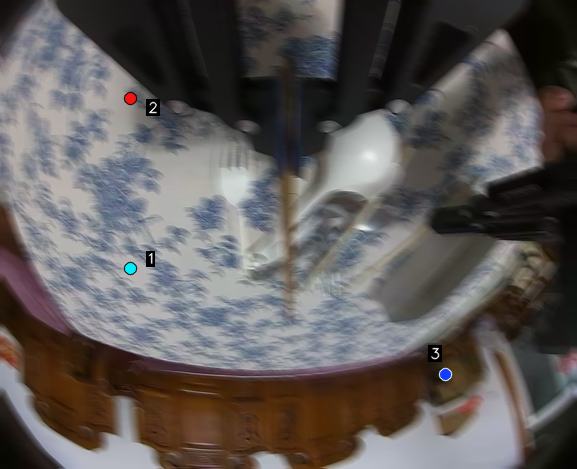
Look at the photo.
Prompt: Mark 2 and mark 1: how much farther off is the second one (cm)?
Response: 9.9 centimeters

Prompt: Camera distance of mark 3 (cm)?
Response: 114.0 centimeters

